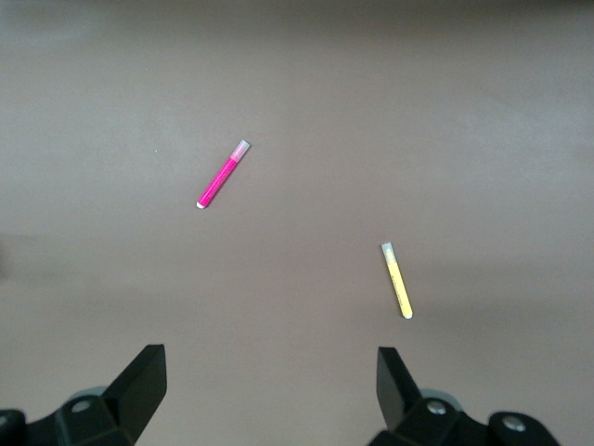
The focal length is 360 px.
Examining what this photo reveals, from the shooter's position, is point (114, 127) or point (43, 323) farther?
point (43, 323)

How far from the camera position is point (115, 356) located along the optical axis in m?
0.632

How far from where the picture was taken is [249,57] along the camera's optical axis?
0.575 meters

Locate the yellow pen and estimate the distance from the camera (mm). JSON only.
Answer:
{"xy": [397, 279], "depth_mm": 595}

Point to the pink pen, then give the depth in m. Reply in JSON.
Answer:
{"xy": [224, 174], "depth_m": 0.584}

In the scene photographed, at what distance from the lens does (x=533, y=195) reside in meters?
0.578

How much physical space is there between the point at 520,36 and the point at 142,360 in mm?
679

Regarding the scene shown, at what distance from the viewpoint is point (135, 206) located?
0.605 meters

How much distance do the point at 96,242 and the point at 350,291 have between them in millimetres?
443

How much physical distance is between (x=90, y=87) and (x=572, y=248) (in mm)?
837

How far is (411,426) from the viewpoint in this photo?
3.84 inches

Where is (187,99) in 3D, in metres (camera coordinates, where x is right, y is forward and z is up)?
(-0.182, 0.585, 0.204)

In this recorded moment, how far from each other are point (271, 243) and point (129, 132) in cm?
30.0

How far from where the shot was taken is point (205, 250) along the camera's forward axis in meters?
0.607

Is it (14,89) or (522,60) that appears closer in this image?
(522,60)

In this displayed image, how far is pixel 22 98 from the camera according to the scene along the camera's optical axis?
1.958ft

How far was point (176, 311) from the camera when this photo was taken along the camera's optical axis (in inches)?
24.39

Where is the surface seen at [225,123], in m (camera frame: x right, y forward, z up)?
(-0.120, 0.586, 0.166)
